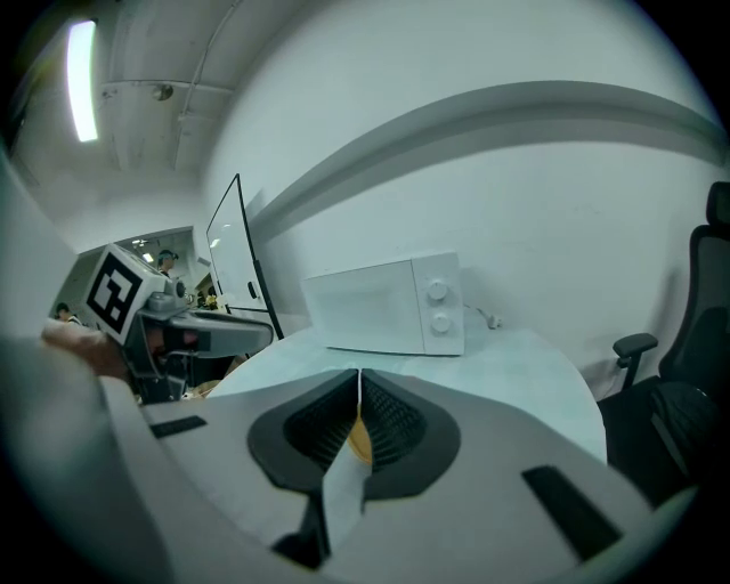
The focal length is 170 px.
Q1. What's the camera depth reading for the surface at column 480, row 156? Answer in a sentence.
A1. I'd estimate 0.456 meters.

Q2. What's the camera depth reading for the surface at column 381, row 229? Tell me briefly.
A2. Close to 0.750 meters.

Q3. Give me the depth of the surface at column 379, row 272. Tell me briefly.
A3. Close to 0.393 meters.

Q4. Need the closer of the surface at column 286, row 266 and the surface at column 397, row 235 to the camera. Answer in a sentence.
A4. The surface at column 397, row 235 is closer.

